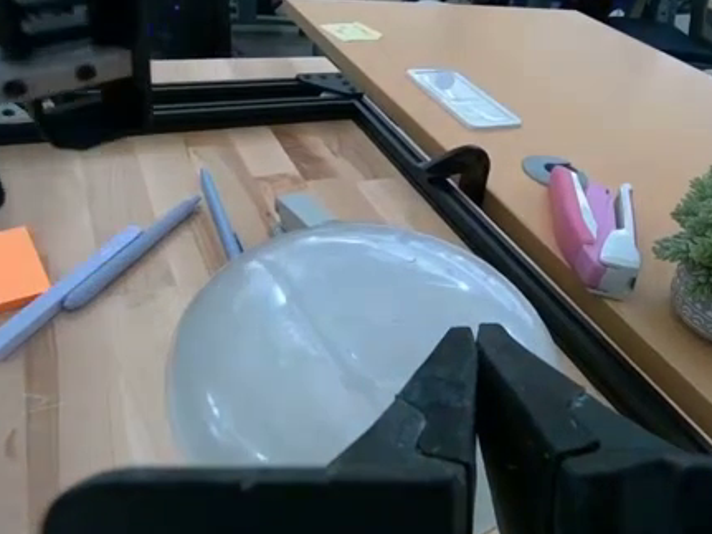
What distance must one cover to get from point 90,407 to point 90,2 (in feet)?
0.684

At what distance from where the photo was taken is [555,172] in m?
0.529

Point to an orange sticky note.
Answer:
(4, 267)

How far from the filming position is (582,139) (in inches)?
25.39

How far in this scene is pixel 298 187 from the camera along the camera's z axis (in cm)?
48.1

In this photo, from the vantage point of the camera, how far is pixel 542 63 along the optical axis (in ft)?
2.830

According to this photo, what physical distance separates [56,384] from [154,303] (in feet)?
0.241

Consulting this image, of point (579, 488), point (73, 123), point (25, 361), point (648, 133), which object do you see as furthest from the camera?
point (648, 133)

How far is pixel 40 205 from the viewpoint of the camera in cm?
42.6

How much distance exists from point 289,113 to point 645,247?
37.5 centimetres

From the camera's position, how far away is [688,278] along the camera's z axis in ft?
1.224

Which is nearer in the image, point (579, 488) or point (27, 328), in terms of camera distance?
point (579, 488)

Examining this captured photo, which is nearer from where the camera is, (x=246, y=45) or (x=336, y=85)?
(x=336, y=85)

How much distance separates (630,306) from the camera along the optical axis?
0.410m

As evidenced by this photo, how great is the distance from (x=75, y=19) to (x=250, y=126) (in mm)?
394

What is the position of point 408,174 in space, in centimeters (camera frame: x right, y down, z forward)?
(5.1, -8.8, 50.9)

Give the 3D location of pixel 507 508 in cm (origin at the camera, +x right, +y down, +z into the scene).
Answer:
(2.2, 3.5, 7.6)

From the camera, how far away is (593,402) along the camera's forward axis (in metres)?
0.068
